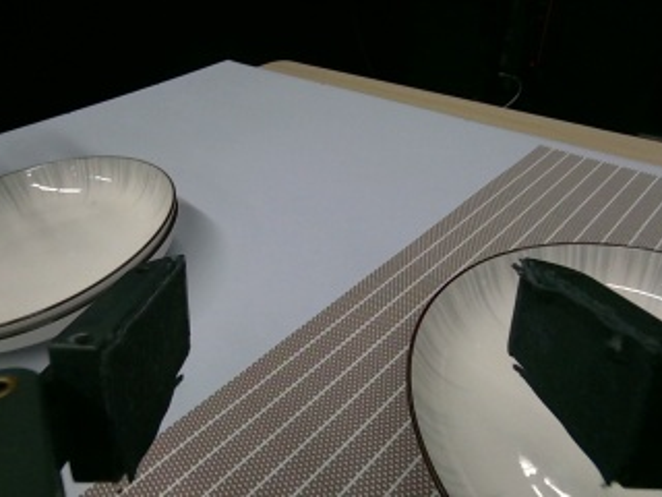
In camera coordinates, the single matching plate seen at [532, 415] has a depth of 20.0 cm.
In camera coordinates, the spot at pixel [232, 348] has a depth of 23.8 cm.
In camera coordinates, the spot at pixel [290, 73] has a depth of 62.0 cm.
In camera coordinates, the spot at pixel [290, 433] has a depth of 19.7 cm.
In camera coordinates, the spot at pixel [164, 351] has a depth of 7.7 cm.
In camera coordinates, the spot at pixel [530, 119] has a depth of 47.9 cm.
